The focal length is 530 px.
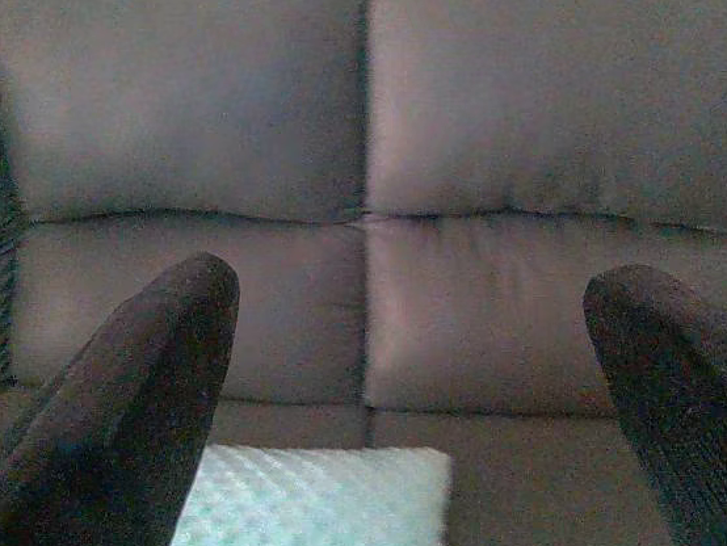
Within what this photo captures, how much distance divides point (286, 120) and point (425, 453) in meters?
0.43

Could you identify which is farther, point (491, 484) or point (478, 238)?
point (478, 238)

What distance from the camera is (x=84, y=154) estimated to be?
710mm

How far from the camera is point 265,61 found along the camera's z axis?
0.65m

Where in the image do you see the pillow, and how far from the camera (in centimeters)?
(311, 509), 46.7 centimeters

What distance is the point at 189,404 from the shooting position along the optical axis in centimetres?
7.8

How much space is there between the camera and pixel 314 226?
0.74 metres

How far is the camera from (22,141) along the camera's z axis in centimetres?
72.7

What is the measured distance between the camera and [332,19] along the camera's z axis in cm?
64.8

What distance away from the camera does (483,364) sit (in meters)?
0.70

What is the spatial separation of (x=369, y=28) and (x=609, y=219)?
401 mm

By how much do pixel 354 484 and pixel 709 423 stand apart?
46.6 cm

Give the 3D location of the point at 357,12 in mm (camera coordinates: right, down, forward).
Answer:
(-7, -325, 652)

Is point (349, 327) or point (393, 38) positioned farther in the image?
point (349, 327)

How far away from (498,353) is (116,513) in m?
0.67

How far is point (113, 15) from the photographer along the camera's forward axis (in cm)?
65.7

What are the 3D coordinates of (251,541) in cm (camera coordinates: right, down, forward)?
(-9.2, 22.1, 44.3)

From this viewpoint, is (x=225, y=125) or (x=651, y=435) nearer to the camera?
(x=651, y=435)
